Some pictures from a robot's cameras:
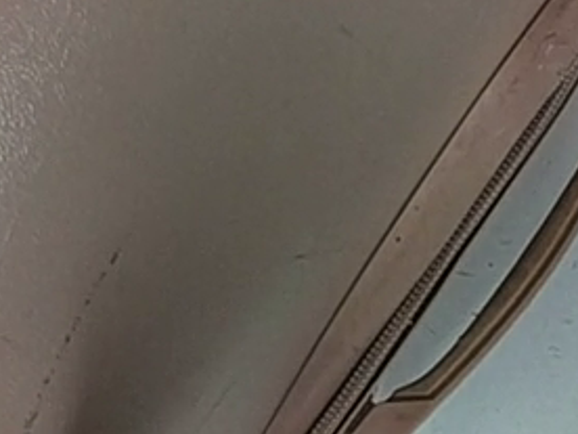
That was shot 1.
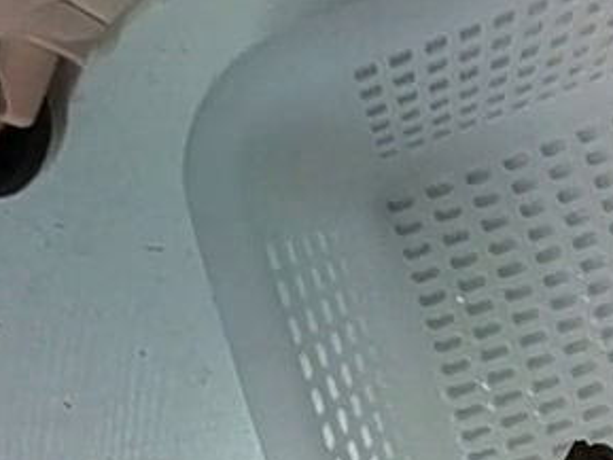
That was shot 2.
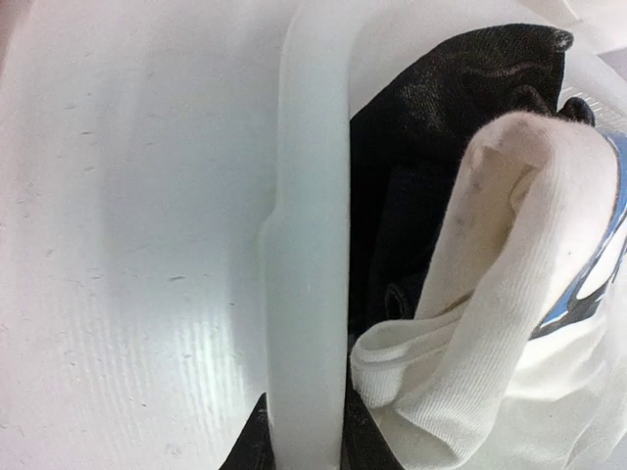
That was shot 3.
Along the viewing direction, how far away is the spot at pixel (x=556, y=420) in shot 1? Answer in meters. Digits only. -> 0.255
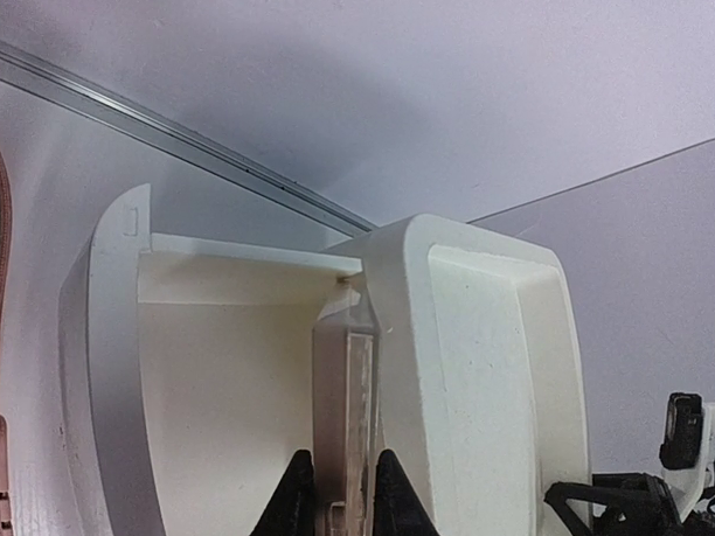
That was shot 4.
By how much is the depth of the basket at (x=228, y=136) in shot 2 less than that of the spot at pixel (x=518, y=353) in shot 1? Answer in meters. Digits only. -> 0.080
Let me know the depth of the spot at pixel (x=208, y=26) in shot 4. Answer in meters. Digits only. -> 0.270
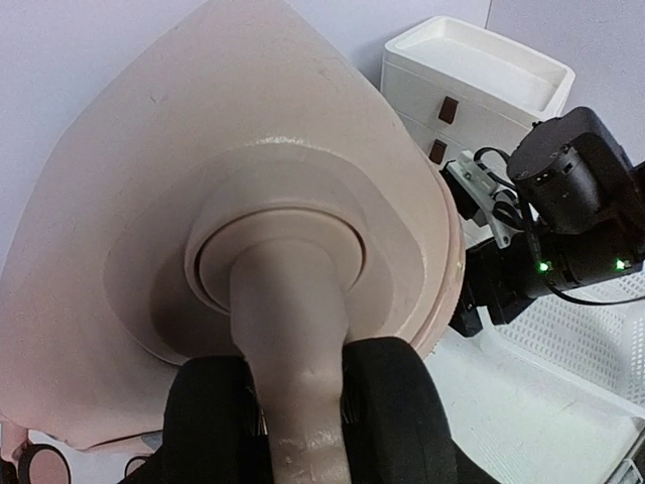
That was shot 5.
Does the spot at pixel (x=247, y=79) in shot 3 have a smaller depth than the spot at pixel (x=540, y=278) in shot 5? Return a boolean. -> true
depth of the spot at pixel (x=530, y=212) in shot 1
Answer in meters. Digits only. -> 0.272
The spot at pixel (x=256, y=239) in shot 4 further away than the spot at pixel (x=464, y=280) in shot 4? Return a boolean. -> true
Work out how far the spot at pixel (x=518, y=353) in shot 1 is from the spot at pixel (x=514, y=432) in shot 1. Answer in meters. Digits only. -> 0.031
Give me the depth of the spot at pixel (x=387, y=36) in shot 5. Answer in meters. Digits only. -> 0.535
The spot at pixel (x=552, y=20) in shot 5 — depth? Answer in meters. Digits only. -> 0.451
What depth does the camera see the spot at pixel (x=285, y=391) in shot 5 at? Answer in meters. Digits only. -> 0.063
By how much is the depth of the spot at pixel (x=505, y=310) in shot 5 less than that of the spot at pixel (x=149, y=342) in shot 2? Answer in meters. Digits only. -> 0.054
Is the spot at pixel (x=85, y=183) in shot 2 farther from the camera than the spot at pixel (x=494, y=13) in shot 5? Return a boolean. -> false
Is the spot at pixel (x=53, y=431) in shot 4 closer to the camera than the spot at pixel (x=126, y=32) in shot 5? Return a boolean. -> true
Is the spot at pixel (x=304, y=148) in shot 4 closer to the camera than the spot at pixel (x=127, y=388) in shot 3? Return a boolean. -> false
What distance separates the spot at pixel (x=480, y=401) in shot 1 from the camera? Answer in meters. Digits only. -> 0.266
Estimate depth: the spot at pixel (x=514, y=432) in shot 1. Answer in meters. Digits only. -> 0.259
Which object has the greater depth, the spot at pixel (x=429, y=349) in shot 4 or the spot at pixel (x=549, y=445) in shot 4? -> spot at pixel (x=549, y=445) in shot 4
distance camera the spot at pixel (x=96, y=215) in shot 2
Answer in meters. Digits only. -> 0.295
